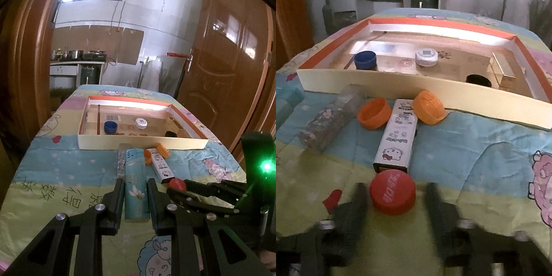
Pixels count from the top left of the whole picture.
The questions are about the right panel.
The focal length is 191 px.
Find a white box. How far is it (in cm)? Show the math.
Pixel: (397, 137)
Opposite edges: (383, 133), (413, 140)
Size in the image = sqrt((413 - 383)**2 + (140 - 133)**2) = 31 px
True size ~ 2.4 cm
Distance from the camera = focal length * true size / size in the image = 191 * 2.4 / 31 = 14.8 cm
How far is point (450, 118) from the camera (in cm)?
17.0
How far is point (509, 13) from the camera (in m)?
1.00
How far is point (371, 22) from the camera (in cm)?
33.9
